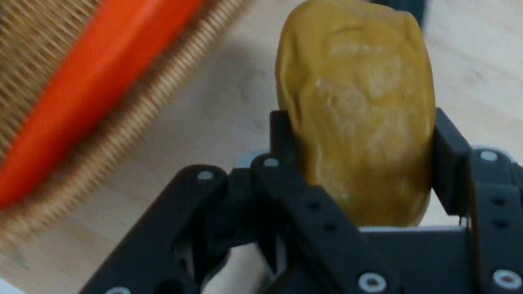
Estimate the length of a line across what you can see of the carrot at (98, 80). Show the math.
Real size ≈ 3.6 cm
Endpoints: (65, 58), (122, 96)
Size in pixels = √((122 − 65)² + (96 − 58)²) = 69 px
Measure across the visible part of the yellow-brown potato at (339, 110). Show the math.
Real size ≈ 4.6 cm
Endpoints: (287, 110), (435, 110)
Size in pixels = 435 − 287 = 148 px
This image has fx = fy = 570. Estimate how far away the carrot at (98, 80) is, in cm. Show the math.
Depth = focal length × real size ÷ size in pixels = 570 × 3.6 ÷ 69 = 29.7 cm
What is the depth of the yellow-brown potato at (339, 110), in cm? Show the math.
Depth = focal length × real size ÷ size in pixels = 570 × 4.6 ÷ 148 = 17.7 cm
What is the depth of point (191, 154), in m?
0.318
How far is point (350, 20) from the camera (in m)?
0.185
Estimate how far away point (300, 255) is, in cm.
11.0
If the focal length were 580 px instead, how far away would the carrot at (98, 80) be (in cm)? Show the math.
Depth = focal length × real size ÷ size in pixels = 580 × 3.6 ÷ 69 = 30.3 cm
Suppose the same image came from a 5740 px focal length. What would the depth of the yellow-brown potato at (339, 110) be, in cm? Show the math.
Depth = focal length × real size ÷ size in pixels = 5740 × 4.6 ÷ 148 = 178.4 cm
